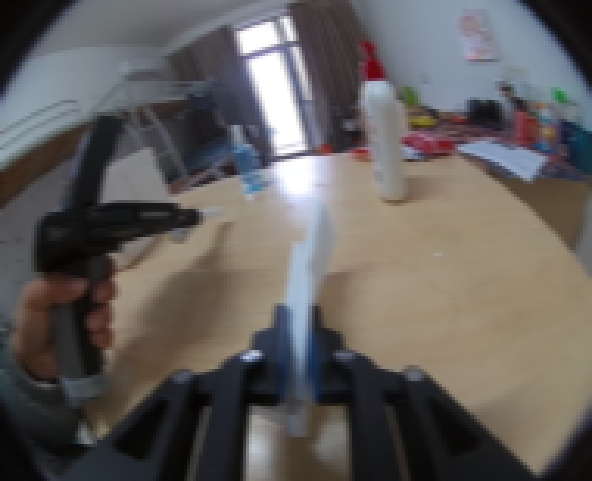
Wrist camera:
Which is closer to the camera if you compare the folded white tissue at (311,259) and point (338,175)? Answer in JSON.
{"estimate": "folded white tissue at (311,259)"}
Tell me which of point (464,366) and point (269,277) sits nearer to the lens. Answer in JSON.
{"estimate": "point (464,366)"}
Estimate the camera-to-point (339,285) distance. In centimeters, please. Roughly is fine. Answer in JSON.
{"estimate_cm": 17}
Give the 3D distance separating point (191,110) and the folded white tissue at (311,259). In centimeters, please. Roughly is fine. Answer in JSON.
{"estimate_cm": 434}
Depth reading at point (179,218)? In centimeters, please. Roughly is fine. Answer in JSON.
{"estimate_cm": 16}
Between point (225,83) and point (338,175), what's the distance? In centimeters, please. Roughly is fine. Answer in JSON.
{"estimate_cm": 379}
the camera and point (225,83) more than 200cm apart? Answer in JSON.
{"estimate": true}
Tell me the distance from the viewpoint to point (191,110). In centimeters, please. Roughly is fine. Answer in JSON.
{"estimate_cm": 313}
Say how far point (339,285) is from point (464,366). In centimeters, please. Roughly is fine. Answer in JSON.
{"estimate_cm": 11}
